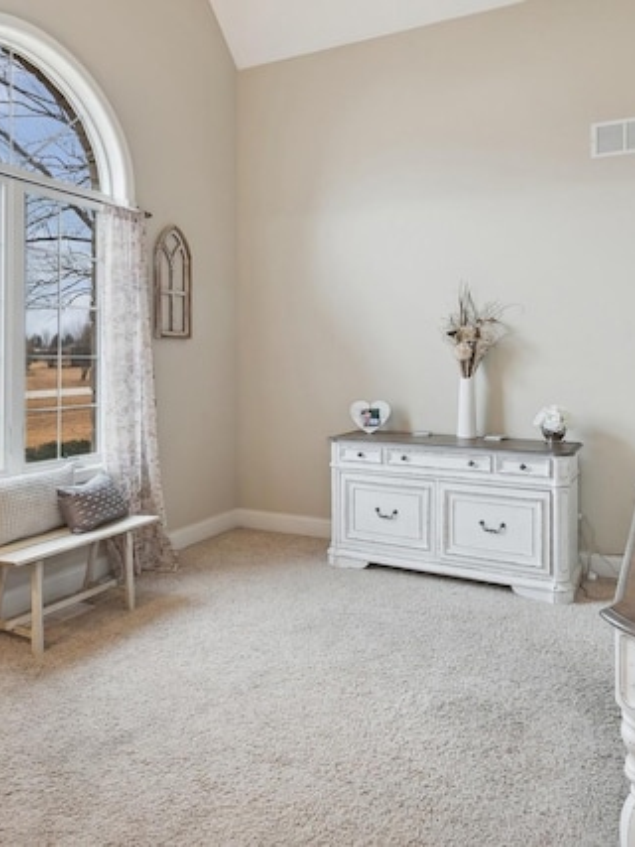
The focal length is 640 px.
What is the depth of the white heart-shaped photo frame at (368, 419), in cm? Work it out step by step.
Endpoints: (350, 412), (391, 412)
Actual span: about 26.3 cm
Span in the image = 391 - 350 = 41 px
Distance from the camera = focal length * actual span / span in the image = 640 * 26.3 / 41 = 410.5 cm
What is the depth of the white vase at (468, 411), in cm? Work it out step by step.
Endpoints: (467, 377), (467, 439)
Actual span: about 36.6 cm
Span in the image = 439 - 377 = 62 px
Distance from the camera = focal length * actual span / span in the image = 640 * 36.6 / 62 = 377.8 cm
